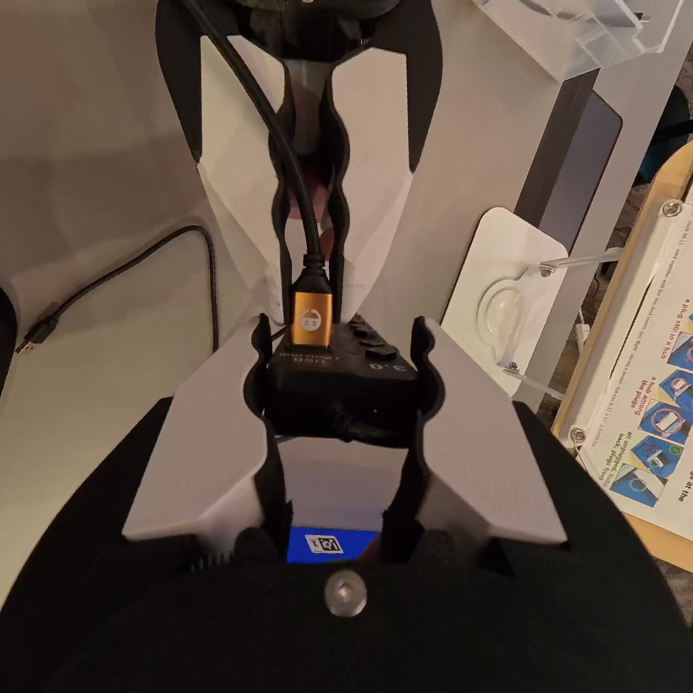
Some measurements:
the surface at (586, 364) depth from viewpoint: 12.1 inches.
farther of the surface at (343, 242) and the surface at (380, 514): The surface at (380, 514).
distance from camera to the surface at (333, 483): 16.8 inches.
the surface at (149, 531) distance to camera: 2.4 inches.
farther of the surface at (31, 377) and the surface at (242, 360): The surface at (31, 377).
